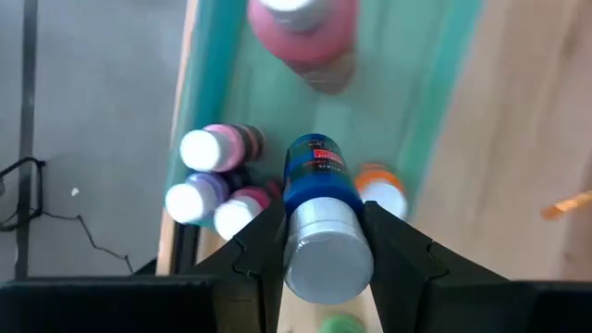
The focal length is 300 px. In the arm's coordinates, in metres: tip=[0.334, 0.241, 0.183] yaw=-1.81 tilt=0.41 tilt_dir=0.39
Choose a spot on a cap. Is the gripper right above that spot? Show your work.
Cap: pixel (329, 262)
Where the gripper would land: (325, 221)
Error right in the image ≈ 0.006 m
Error up in the image ≈ -0.007 m
Image right, in the arm's axes = (cos(yaw), sin(yaw)) = (cos(-1.81), sin(-1.81)) = (-0.237, -0.972)
Image up, in the arm's axes = (-sin(yaw), cos(yaw)) = (0.972, -0.237)
Move = error right × image right + error up × image up = 0.006 × (-0.237, -0.972) + (-0.007) × (0.972, -0.237) = (-0.008, -0.004) m
Target = tip + move = (0.334, 0.241) + (-0.008, -0.004) = (0.326, 0.237) m
Length of the move = √((-0.008)² + (-0.004)²) = 0.009 m
Lined up (within 0.02 m)? 0.009 < 0.02, so yes
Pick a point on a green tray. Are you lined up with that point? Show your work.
Green tray: pixel (381, 119)
Where the gripper would land: (325, 221)
Error right in the image ≈ 0.022 m
Error up in the image ≈ 0.059 m
Image right, in the arm's axes = (cos(yaw), sin(yaw)) = (cos(-1.81), sin(-1.81)) = (-0.237, -0.972)
Image up, in the arm's axes = (-sin(yaw), cos(yaw)) = (0.972, -0.237)
Move = error right × image right + error up × image up = 0.022 × (-0.237, -0.972) + 0.059 × (0.972, -0.237) = (0.052, -0.035) m
Target = tip + move = (0.334, 0.241) + (0.052, -0.035) = (0.386, 0.206) m
Length of the move = √(0.052² + (-0.035)²) = 0.063 m
Lined up (within 0.02 m)? 0.063 ≥ 0.02, so no
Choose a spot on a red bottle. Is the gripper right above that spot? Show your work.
Red bottle: pixel (302, 28)
Where the gripper would land: (325, 221)
Error right in the image ≈ -0.011 m
Error up in the image ≈ 0.076 m
Image right, in the arm's axes = (cos(yaw), sin(yaw)) = (cos(-1.81), sin(-1.81)) = (-0.237, -0.972)
Image up, in the arm's axes = (-sin(yaw), cos(yaw)) = (0.972, -0.237)
Move = error right × image right + error up × image up = -0.011 × (-0.237, -0.972) + 0.076 × (0.972, -0.237) = (0.076, -0.007) m
Target = tip + move = (0.334, 0.241) + (0.076, -0.007) = (0.410, 0.234) m
Length of the move = √(0.076² + (-0.007)²) = 0.076 m
Lined up (within 0.02 m)? 0.076 ≥ 0.02, so no
